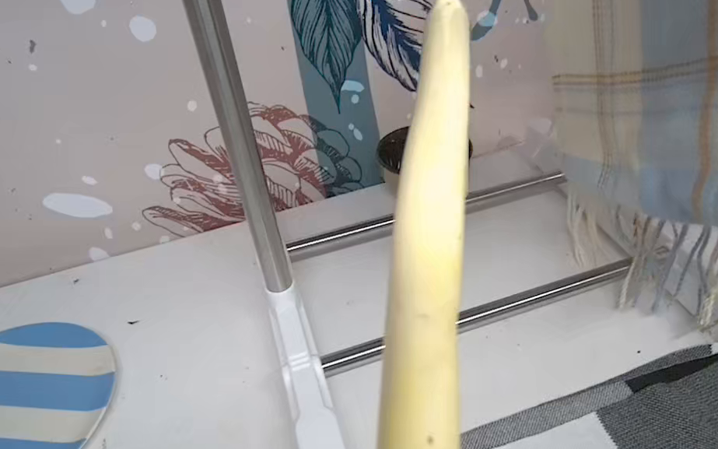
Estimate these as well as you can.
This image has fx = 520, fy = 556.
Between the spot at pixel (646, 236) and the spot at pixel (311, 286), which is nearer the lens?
the spot at pixel (646, 236)
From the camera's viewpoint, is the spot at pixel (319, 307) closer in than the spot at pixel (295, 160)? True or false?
true
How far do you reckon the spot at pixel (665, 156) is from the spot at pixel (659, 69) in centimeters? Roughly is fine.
5 cm
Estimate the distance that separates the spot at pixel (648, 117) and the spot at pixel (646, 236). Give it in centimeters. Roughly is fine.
16 cm
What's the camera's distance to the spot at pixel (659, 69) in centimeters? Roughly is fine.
34 cm
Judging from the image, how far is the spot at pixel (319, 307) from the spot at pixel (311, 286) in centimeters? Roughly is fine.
3 cm
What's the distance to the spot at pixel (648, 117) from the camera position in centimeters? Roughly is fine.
36 cm
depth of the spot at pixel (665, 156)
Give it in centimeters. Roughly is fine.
35 cm
